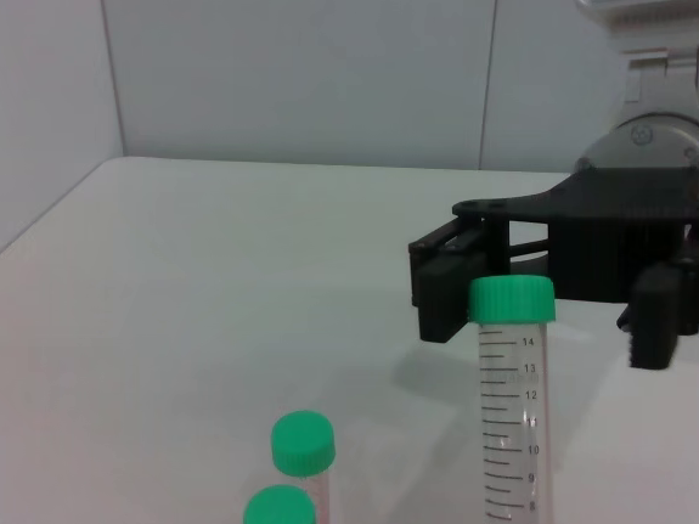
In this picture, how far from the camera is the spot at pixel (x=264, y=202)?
Estimated at 67.7 cm.
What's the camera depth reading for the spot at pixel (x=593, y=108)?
I'd say 71.6 cm.
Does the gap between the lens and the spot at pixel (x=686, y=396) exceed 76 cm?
nope
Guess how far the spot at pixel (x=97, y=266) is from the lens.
56.5 cm.
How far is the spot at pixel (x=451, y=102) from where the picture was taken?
Maybe 72.0 cm.
